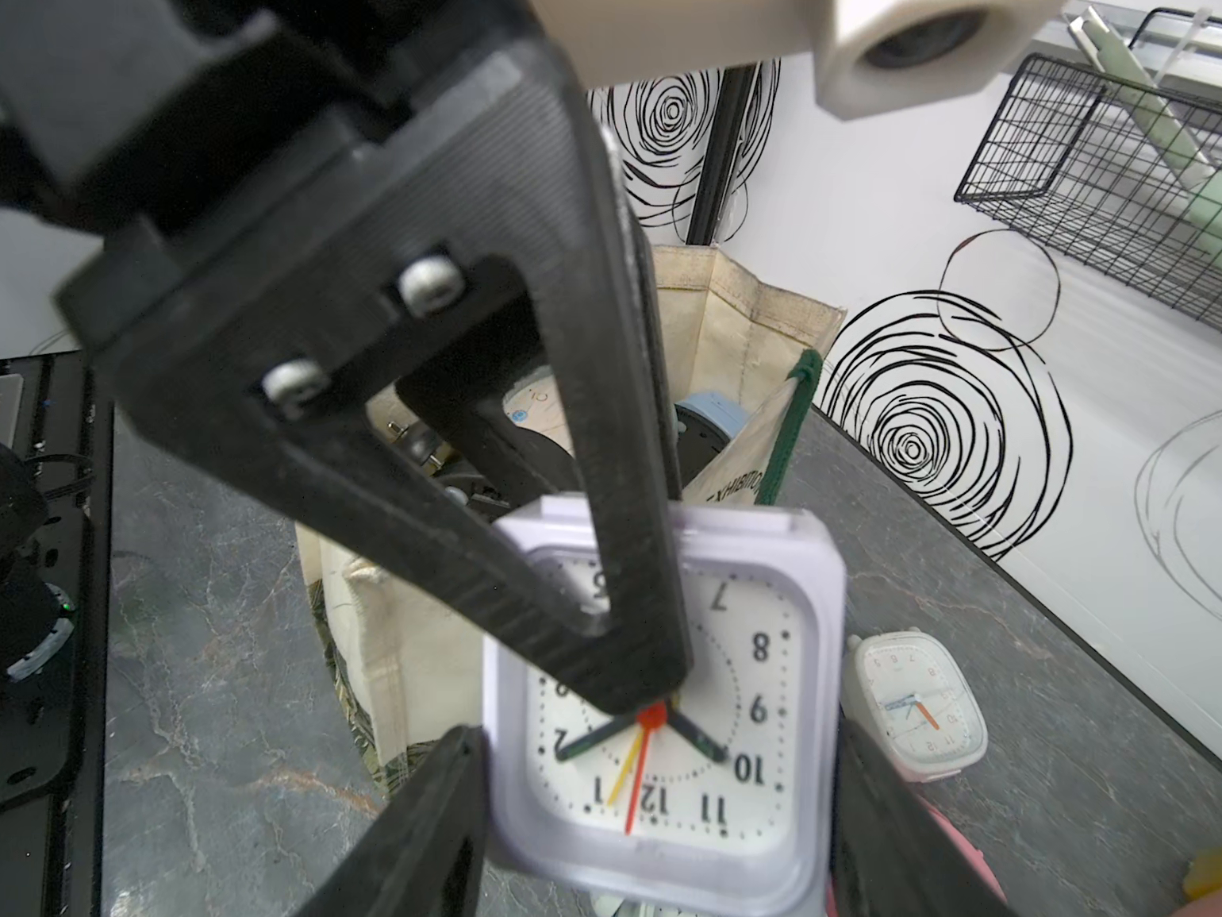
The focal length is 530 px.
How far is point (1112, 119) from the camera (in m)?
0.430
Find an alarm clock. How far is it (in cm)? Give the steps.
Pixel: (729, 714)
Endpoints: (482, 700), (838, 721)
Apparent size = √((838 − 482)² + (721 − 700)²) = 357 px
Physical size ≈ 6.0 cm
Depth = focal length × physical size ÷ apparent size = 530 × 6.0 ÷ 357 = 8.9 cm
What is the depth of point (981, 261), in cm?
56.8
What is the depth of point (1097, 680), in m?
0.489
